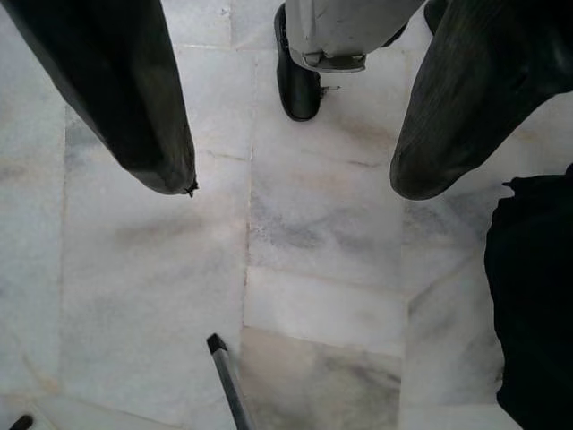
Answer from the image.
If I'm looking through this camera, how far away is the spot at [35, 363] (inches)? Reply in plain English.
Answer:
I'd say 25.5 inches.
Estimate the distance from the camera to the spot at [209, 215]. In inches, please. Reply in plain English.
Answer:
Roughly 24.5 inches from the viewpoint.
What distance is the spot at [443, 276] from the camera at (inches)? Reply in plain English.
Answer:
The camera is 25.5 inches from the spot at [443, 276].
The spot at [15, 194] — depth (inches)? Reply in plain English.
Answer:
Looks like 24.5 inches.
